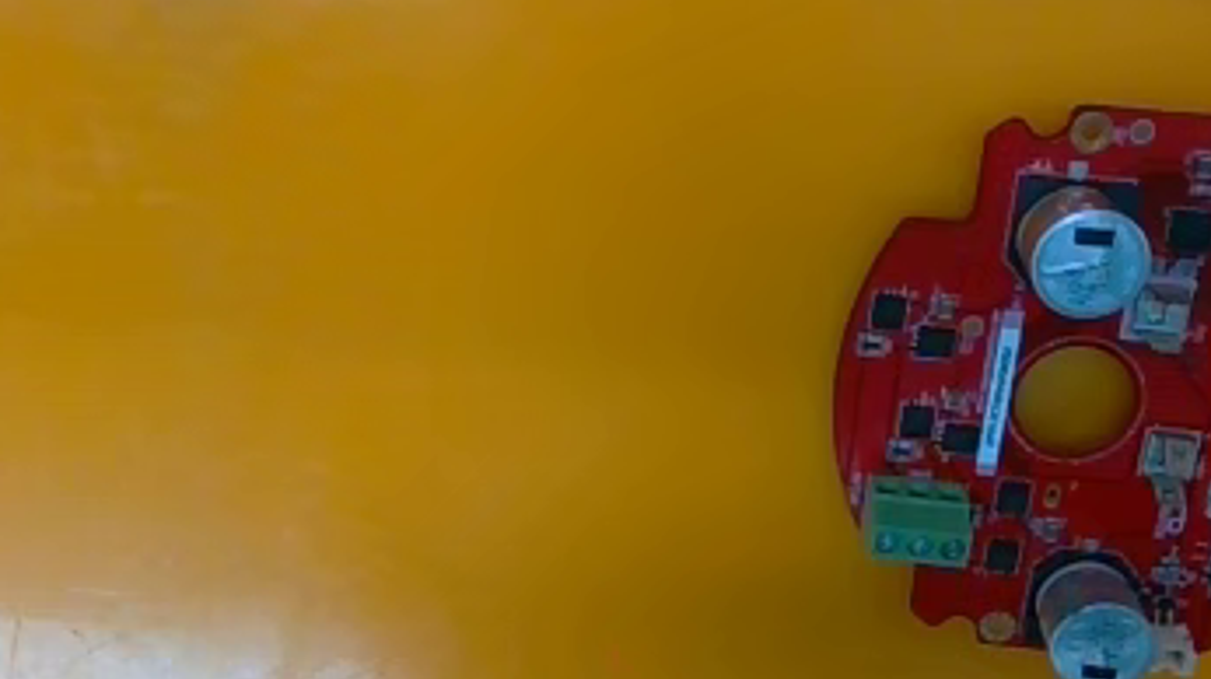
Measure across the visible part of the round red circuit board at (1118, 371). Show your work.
True size ≈ 7.5 cm
Edges: (1118, 110), (1118, 572)
Size in the image = 572 − 110 = 462 px
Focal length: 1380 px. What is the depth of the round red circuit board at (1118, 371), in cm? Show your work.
Distance = focal length × true size ÷ size in the image = 1380 × 7.5 ÷ 462 = 22.4 cm
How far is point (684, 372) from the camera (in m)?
0.222
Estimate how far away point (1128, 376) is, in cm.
21.5
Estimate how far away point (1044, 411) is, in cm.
22.0
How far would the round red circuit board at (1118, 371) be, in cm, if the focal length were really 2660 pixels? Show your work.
Distance = focal length × true size ÷ size in the image = 2660 × 7.5 ÷ 462 = 43.2 cm
